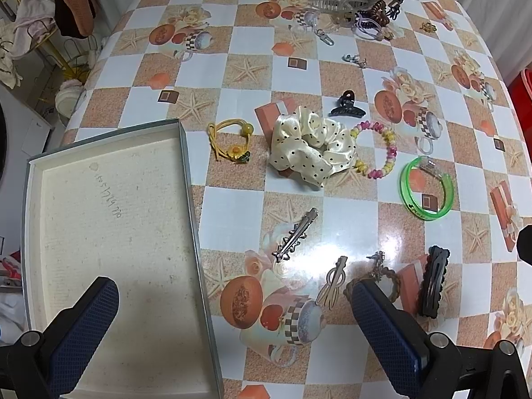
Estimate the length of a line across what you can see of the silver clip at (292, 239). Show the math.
Real size ~ 6.8 cm
Edge pixels: (276, 261), (316, 210)
Size in the image = sqrt((316 - 276)**2 + (261 - 210)**2) = 65 px
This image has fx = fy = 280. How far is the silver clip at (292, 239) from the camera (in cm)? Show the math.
Distance from the camera = focal length * real size / size in the image = 280 * 6.8 / 65 = 29.3 cm
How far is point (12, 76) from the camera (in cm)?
61.4
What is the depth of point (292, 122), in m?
0.266
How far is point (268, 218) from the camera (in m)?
0.285
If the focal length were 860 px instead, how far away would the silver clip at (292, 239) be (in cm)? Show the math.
Distance from the camera = focal length * real size / size in the image = 860 * 6.8 / 65 = 90.0 cm
